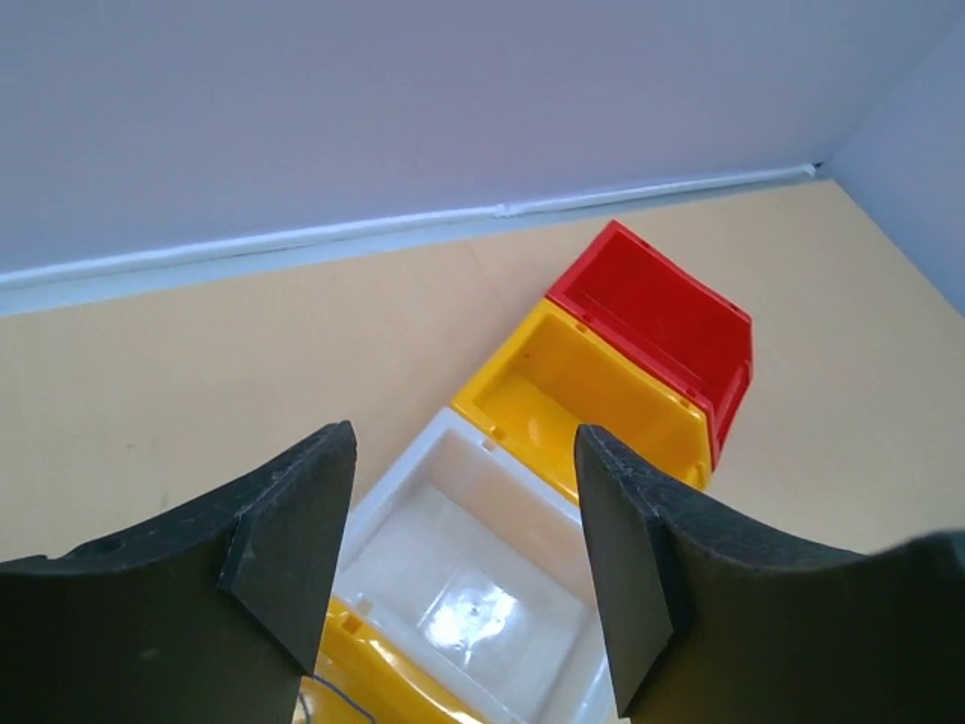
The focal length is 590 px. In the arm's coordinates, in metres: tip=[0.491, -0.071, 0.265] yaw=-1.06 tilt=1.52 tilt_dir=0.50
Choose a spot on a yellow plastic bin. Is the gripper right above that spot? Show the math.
Yellow plastic bin: pixel (554, 377)
Going straight down, the gripper lands at: (379, 603)
Error right in the image ≈ 0.119 m
Error up in the image ≈ 0.183 m
Image right, in the arm's axes = (cos(yaw), sin(yaw)) = (cos(-1.06), sin(-1.06)) = (0.489, -0.872)
Image up, in the arm's axes = (-sin(yaw), cos(yaw)) = (0.872, 0.489)
Move = error right × image right + error up × image up = 0.119 × (0.489, -0.872) + 0.183 × (0.872, 0.489) = (0.218, -0.014) m
New position = tip + move = (0.491, -0.071) + (0.218, -0.014) = (0.709, -0.085) m
Distance to move = √(0.218² + (-0.014)²) = 0.218 m
Lined up (within 0.02 m)? 0.218 ≥ 0.02, so no
